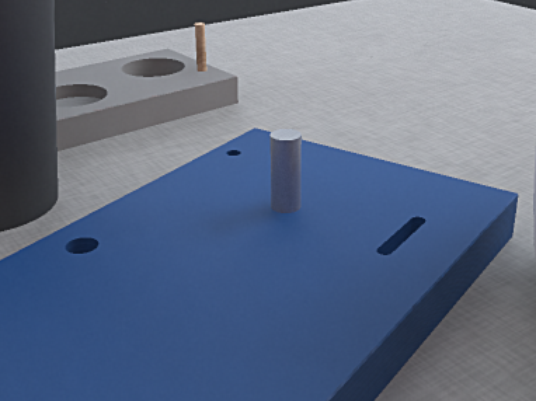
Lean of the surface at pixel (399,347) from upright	0 degrees
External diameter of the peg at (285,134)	1.1 cm
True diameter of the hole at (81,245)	1.1 cm
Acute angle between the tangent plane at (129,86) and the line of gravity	90 degrees
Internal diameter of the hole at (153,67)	3.5 cm
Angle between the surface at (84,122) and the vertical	0 degrees
